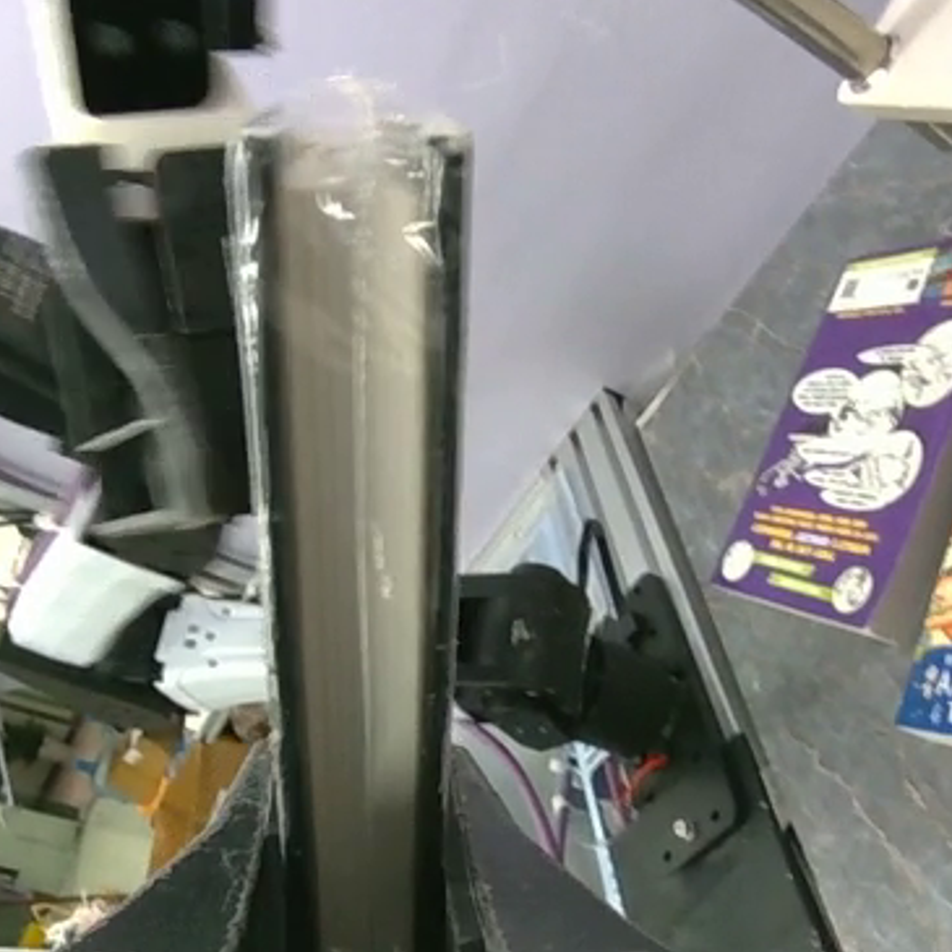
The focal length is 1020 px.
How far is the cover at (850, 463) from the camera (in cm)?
50.1
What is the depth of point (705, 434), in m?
0.675
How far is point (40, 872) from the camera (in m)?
4.311
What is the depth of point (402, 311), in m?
0.078
